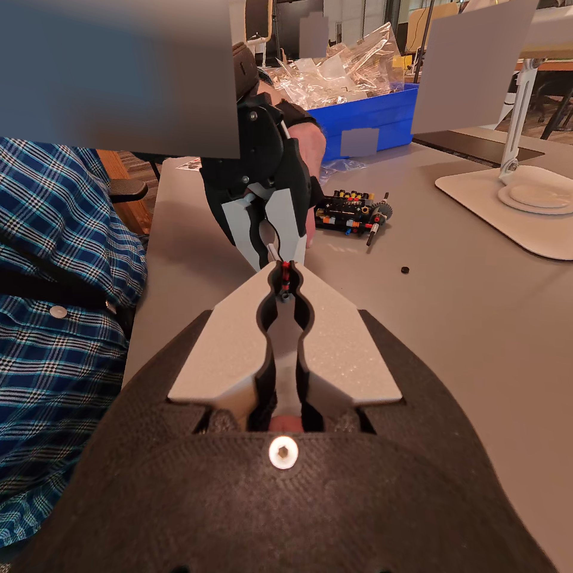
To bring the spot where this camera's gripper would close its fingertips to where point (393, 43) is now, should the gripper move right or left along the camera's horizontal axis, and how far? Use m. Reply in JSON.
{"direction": "right", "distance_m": 0.212}

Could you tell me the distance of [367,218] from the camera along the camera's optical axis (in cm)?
31.5

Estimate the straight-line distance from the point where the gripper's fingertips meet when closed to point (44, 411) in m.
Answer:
0.196

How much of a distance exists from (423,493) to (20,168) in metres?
0.275

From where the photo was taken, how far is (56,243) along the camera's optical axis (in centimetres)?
18.8

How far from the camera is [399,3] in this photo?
0.817 meters

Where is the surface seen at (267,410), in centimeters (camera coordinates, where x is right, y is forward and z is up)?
(-1.4, 17.4, -9.0)

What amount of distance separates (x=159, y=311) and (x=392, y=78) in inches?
24.08

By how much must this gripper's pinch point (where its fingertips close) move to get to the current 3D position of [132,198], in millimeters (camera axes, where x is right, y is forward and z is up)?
(-270, 268, 140)

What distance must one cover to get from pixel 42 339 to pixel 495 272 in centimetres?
39.3

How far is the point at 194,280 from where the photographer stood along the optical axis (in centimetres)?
29.0

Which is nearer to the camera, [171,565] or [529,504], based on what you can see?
[171,565]

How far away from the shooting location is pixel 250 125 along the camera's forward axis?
172 millimetres

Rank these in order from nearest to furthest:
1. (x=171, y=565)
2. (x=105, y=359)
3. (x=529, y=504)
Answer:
(x=171, y=565) → (x=529, y=504) → (x=105, y=359)

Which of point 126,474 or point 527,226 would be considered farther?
point 527,226

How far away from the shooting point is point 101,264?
213 millimetres

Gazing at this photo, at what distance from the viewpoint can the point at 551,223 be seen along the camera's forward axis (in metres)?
0.283

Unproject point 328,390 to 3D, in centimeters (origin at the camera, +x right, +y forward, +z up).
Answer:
(1.2, 6.7, -2.9)

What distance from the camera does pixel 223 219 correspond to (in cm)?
22.2

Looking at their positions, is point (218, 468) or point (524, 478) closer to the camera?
point (218, 468)

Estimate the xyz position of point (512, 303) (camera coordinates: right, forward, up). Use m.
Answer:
(0.202, 0.215, -0.016)

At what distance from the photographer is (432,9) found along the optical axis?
160.6 cm

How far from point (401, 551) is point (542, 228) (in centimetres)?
38.3

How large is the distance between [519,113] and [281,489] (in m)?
0.477

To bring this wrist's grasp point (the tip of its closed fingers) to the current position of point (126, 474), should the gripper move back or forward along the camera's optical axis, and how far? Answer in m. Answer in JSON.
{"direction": "back", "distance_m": 0.106}

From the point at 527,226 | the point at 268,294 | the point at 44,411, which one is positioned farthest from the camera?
the point at 527,226

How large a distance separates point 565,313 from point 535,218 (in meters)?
0.157
